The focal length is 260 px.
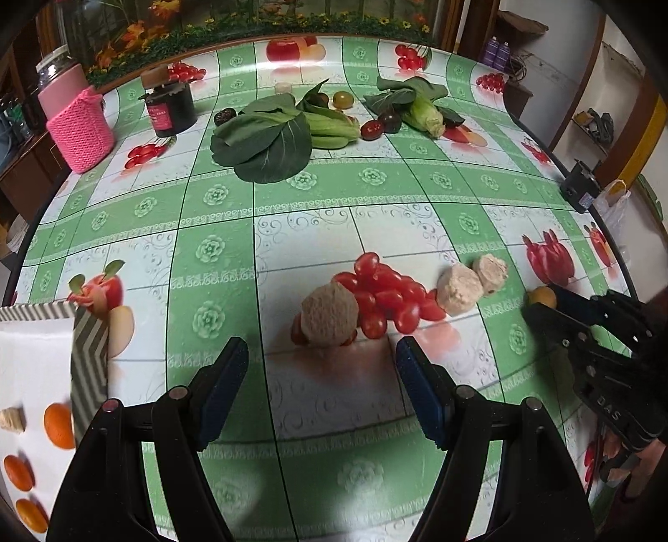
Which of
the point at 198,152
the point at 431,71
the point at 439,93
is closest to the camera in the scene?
the point at 198,152

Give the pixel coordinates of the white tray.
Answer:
(37, 355)

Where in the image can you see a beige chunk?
[329,313]

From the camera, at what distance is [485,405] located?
0.062 m

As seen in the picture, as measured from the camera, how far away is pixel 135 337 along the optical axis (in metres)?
0.125

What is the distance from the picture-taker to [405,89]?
0.781 ft

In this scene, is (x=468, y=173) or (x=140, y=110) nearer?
(x=468, y=173)

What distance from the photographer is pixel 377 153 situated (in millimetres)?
218

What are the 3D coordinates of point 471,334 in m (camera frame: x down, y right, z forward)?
(0.037, 0.092, 0.137)

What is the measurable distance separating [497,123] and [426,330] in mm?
432

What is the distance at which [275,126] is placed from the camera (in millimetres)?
185

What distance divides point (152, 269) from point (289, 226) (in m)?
0.100

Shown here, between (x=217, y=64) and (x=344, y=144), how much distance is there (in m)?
0.284

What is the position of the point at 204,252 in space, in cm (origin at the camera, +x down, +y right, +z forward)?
(-1.4, -7.7, 15.6)

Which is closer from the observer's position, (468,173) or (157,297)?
(157,297)

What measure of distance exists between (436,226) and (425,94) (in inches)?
7.68

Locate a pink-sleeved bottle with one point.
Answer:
[79, 124]

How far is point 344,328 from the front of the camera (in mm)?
118

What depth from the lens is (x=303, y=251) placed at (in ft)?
0.524

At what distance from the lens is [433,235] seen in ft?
0.563

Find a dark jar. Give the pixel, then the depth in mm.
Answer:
(171, 109), 207 mm
